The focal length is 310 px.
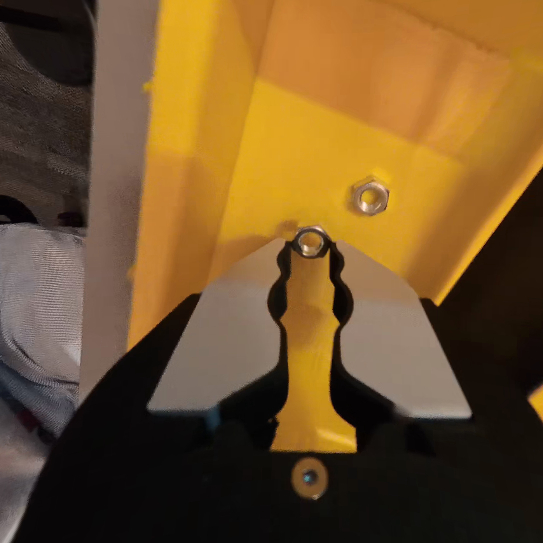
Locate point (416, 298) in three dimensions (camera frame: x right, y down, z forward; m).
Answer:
(0.046, 0.008, 0.092)

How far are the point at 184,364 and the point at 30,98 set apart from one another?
45.22 inches

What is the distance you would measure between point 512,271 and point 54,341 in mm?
437

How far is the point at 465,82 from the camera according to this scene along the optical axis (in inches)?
4.59

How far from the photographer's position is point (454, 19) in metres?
0.100

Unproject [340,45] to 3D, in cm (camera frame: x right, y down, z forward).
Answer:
(2.9, -9.2, 12.1)

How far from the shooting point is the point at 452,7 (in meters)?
0.093

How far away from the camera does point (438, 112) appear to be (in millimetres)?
124

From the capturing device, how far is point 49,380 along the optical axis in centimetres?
41.2

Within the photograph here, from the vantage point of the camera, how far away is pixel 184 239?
13.8 cm

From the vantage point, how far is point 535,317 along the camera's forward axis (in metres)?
0.101

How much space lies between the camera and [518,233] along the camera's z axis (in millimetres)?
122

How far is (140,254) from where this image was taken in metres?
0.135

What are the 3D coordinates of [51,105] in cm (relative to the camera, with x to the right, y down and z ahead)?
(-58.0, -45.0, 91.8)

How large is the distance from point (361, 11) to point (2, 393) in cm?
49.4
